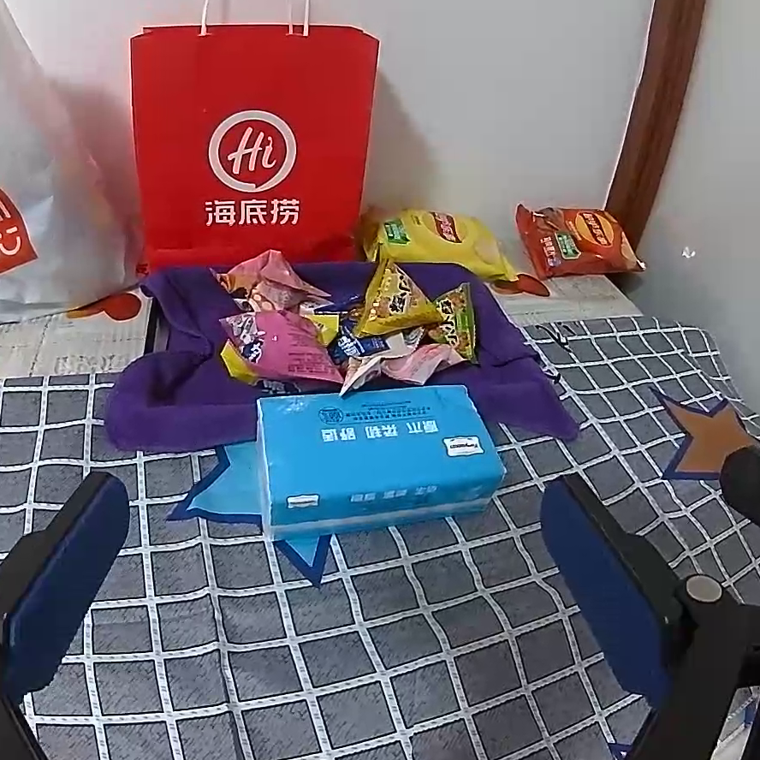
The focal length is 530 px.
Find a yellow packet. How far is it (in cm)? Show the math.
Position in the image: (394, 302)
Edge pixels: (388, 259), (400, 329)
Span in pixels = sqrt((400 - 388)^2 + (329 - 259)^2) = 71 px
Actual span: about 6.2 cm
Depth = focal length * actual span / span in pixels = 530 * 6.2 / 71 = 46.3 cm
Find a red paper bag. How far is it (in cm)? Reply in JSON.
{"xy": [251, 121], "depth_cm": 46.1}
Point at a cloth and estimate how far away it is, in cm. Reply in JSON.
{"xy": [170, 414], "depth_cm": 36.2}
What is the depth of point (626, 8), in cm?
55.2
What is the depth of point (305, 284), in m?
0.51
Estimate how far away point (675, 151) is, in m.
0.63
